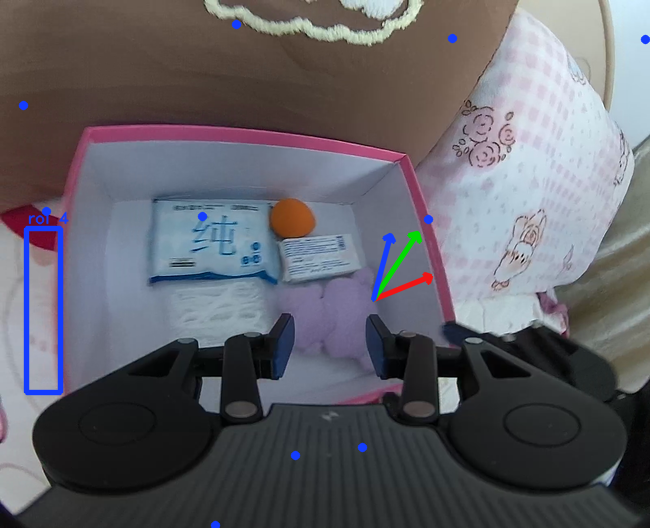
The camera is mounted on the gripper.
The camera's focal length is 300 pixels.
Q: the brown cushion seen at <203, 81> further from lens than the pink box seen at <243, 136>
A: No.
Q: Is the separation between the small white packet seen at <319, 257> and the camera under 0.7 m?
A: Yes.
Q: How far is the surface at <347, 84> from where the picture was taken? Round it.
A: Approximately 0.21 m.
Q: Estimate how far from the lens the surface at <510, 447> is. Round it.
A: Approximately 0.04 m.
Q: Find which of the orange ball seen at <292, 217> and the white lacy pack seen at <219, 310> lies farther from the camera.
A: The orange ball.
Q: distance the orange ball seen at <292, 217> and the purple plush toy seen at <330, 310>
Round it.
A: Approximately 0.10 m.
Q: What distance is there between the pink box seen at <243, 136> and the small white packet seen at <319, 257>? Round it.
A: Approximately 0.14 m.
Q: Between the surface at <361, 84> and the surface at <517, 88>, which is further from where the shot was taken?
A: The surface at <517, 88>.
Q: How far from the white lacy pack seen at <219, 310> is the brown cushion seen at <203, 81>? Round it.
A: Approximately 0.18 m.
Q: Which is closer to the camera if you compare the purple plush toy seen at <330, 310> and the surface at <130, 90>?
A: The surface at <130, 90>.
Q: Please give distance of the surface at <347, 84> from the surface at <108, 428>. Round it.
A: Approximately 0.24 m.
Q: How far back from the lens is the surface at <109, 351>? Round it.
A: Approximately 0.20 m.
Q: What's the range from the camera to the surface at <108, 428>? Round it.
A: Approximately 0.04 m.
